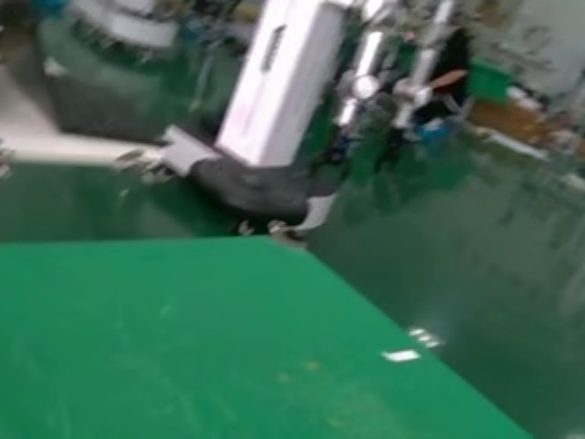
[INFO] camera range to the point at [573, 425]: 2.24 m
[INFO] the point at [483, 129] range from camera: 6.76 m
[INFO] line length the point at [383, 305] to the point at [368, 187]: 1.45 m
[INFO] 3D dist the point at [162, 348] to the point at [440, 163]: 4.60 m
[INFO] deeper object, the point at [368, 187] vs the point at [162, 348]: the point at [368, 187]
[INFO] closer to viewer the point at [383, 305] vs the point at [329, 327]: the point at [329, 327]
[INFO] the point at [440, 163] distance to camera: 5.15 m
